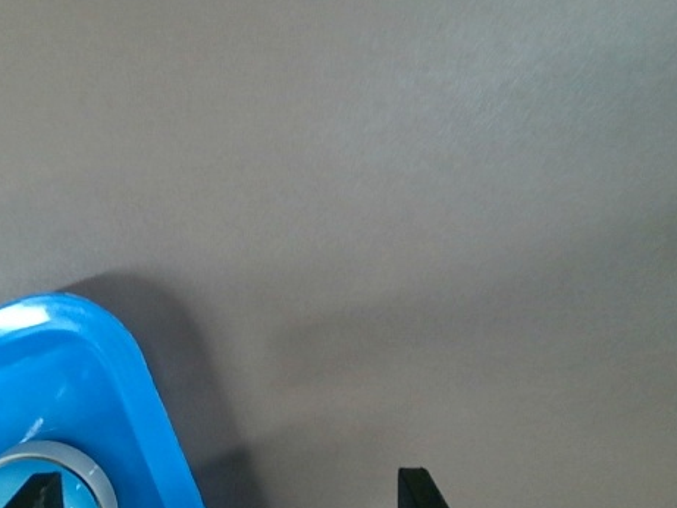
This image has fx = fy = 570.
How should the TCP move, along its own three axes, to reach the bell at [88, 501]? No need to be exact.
Left: 6 centimeters, down: 4 centimeters and forward: 6 centimeters

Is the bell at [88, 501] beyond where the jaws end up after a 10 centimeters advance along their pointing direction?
Nope

